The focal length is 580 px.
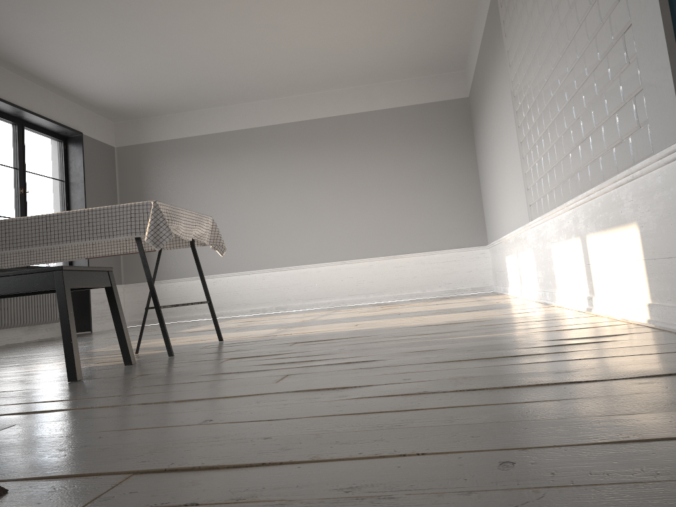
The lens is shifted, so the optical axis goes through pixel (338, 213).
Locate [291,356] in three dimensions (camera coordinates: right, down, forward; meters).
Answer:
(-0.19, 0.58, 2.38)

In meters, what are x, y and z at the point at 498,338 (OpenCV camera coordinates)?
(0.63, 0.49, 2.27)

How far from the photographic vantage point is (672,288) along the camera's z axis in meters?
2.03

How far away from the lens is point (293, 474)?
84 centimetres

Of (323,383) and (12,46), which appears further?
(12,46)

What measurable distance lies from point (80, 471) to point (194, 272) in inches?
294

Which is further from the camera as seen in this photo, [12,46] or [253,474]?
[12,46]

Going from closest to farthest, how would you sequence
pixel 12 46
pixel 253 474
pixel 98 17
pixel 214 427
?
pixel 253 474
pixel 214 427
pixel 98 17
pixel 12 46

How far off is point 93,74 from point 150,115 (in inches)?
67.7

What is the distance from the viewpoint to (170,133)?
27.9 feet

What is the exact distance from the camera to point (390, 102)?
8.07 metres

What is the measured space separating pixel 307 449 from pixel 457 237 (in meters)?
6.97

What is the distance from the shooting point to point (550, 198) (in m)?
3.60

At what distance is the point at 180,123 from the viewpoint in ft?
27.9

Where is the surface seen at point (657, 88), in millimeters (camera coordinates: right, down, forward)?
(1039, -405, 1897)

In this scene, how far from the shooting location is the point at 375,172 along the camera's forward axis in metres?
8.00

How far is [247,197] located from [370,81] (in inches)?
92.4

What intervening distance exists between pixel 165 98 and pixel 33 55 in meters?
1.93

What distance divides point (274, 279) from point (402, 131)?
2688 millimetres

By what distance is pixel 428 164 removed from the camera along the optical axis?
7901mm

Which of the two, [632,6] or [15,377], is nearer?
[632,6]

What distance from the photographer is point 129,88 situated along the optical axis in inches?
291

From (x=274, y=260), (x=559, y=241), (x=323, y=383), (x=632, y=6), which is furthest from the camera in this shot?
(x=274, y=260)
